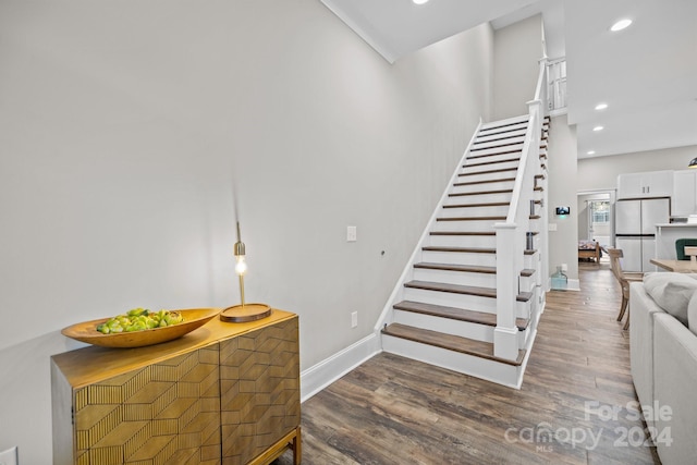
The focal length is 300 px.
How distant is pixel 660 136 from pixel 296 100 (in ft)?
27.8

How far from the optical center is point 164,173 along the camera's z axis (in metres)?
1.37

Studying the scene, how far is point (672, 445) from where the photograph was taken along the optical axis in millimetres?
1219

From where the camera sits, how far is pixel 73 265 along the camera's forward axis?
1.12 m

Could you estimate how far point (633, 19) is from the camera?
278 cm

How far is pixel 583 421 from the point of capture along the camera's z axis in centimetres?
176

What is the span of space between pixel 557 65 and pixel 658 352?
708 centimetres

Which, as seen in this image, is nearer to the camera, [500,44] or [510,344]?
[510,344]

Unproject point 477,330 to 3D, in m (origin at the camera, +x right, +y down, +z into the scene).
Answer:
(1.09, 0.83, 2.55)

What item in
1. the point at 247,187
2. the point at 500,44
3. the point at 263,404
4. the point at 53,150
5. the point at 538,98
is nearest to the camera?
the point at 53,150

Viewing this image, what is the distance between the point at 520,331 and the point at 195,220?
237cm

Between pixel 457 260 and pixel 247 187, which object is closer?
pixel 247 187

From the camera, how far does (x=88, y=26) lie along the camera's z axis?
1.16m

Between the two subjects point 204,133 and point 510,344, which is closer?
point 204,133

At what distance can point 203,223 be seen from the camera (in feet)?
4.93

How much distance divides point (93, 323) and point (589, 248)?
10.9 meters

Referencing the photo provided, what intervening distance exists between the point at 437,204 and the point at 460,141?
5.13ft

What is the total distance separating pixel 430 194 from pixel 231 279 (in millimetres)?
2876

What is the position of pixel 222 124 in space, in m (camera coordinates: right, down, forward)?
(-0.66, -0.57, 1.59)

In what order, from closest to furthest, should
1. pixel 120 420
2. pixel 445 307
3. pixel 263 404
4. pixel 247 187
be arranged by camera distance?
pixel 120 420
pixel 263 404
pixel 247 187
pixel 445 307

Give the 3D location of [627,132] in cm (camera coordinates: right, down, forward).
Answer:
(568, -204, 614)

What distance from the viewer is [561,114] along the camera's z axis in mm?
5531

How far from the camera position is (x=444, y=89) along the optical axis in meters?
4.27
